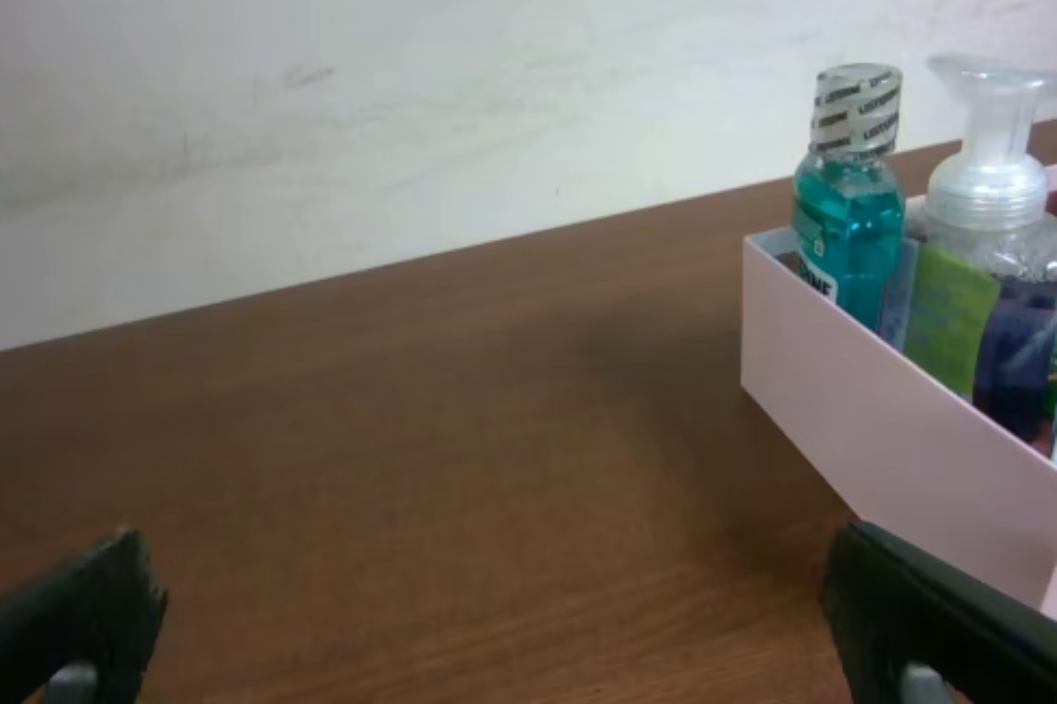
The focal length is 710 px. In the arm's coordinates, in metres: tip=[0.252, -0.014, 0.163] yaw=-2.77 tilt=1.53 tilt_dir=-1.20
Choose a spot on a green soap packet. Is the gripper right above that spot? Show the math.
Green soap packet: at (956, 291)
Spot straight below the gripper: below the picture
Gap right in the picture ~ 0.188 m
Gap up in the picture ~ 0.204 m
Picture right, in the arm's axes = (cos(yaw), sin(yaw)) = (cos(-2.77), sin(-2.77)) = (-0.932, -0.363)
Picture up, in the arm's axes = (-sin(yaw), cos(yaw)) = (0.363, -0.932)
Move = gap right * picture right + gap up * picture up = 0.188 * (-0.932, -0.363) + 0.204 * (0.363, -0.932) = (-0.101, -0.258) m
Target = tip + move = (0.252, -0.014) + (-0.101, -0.258) = (0.151, -0.272) m
Length of the move = sqrt((-0.101)**2 + (-0.258)**2) = 0.277 m
Lined up (within 0.02 m)? 0.277 >= 0.02, so no
